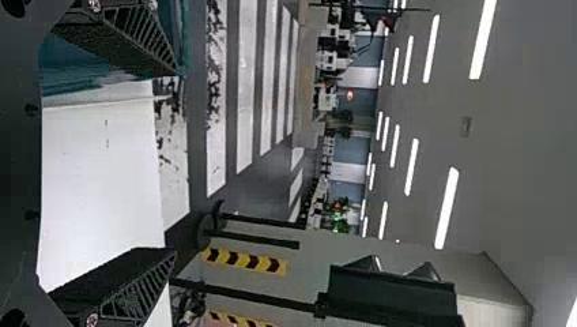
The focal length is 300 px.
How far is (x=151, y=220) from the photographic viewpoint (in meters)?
0.686

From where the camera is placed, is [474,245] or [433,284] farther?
[474,245]

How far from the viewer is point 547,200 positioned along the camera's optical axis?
85.22 inches

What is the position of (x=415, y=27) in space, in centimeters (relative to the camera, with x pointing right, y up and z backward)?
(318.0, 336.2, -733.9)

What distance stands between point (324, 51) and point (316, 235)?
6.928 m

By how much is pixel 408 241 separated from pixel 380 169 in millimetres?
5017

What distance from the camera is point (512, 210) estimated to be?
8.482 feet

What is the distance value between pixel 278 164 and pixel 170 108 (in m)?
3.596

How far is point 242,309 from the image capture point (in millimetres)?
2713

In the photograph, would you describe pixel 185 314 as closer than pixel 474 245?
Yes

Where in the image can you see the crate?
[60,60]

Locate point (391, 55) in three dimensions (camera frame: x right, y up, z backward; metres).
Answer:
(3.836, 4.005, -11.001)

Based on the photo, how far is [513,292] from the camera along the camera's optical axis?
2367 mm

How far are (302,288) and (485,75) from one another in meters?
3.102

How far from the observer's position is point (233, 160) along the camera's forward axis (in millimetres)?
3243

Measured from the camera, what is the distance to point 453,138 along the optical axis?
4108 mm

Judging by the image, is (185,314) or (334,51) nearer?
(185,314)

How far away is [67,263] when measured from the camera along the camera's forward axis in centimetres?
47.6
